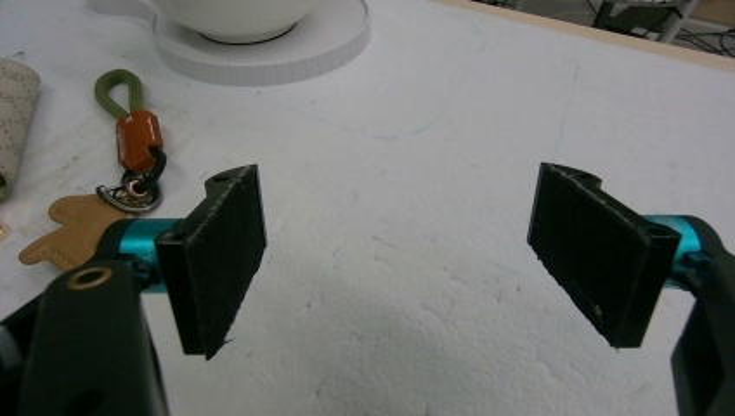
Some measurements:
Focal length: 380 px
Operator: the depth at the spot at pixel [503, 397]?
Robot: Approximately 0.128 meters.
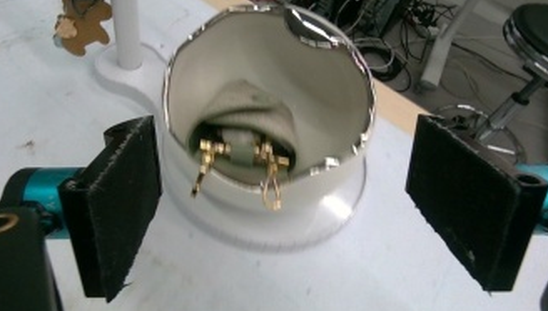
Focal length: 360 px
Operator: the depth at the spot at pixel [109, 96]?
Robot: Approximately 0.301 meters.
